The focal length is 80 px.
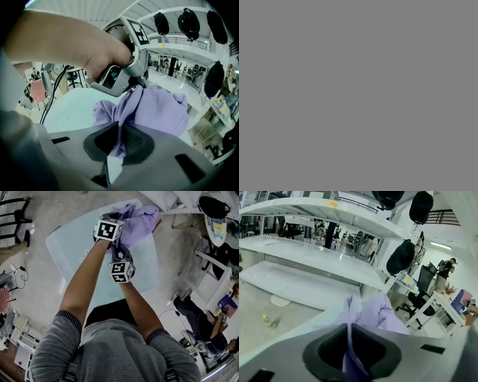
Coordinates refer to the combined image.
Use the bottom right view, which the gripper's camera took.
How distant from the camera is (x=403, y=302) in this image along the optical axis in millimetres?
1721

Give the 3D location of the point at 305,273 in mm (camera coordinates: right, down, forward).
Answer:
(-806, -195, 1026)

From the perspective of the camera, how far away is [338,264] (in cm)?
63.3

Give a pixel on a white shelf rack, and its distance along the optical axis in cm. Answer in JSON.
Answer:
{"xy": [310, 252], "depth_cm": 60.4}

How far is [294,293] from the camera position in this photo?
27.14 inches

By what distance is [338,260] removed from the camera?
706 millimetres

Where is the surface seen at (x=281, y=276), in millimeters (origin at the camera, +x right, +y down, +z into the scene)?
(-1030, -137, 758)

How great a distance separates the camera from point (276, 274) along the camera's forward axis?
0.739 metres

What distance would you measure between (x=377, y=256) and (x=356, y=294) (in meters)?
0.617

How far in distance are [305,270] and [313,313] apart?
74.3 centimetres

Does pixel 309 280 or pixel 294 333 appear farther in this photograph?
pixel 309 280

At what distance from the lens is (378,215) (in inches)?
14.56

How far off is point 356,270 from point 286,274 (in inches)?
39.79

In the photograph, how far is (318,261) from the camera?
1.662ft

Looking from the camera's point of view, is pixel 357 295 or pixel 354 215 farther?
pixel 357 295

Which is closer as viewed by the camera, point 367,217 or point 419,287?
point 367,217

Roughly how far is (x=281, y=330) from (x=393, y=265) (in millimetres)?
1093

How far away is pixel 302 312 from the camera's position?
725mm
